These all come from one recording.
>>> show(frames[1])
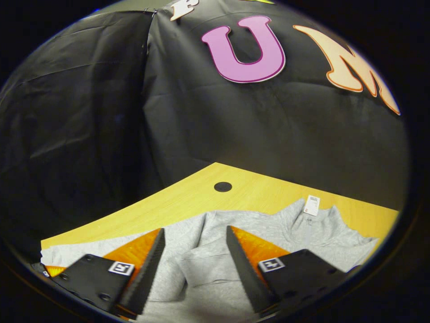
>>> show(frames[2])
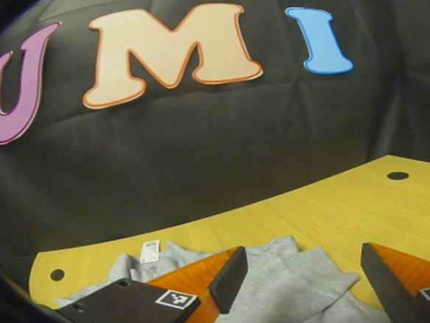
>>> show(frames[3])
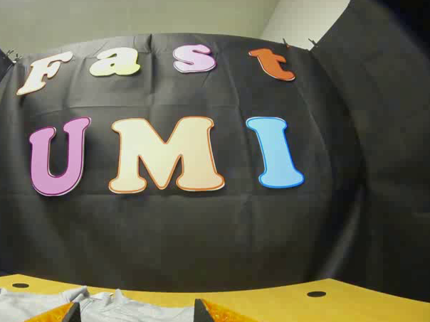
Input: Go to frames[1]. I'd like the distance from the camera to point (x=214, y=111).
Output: Somewhere near 47.9 cm.
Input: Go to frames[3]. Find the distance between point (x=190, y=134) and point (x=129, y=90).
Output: They're about 31.5 cm apart.
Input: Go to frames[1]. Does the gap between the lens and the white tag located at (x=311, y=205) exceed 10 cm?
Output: yes
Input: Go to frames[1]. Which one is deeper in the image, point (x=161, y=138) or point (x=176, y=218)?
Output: Farther: point (x=161, y=138)
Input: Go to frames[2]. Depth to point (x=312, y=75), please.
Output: Its depth is about 50.6 cm.
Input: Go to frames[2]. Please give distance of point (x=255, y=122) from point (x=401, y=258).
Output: My estimate is 46.5 cm.
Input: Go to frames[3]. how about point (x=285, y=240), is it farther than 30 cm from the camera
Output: yes
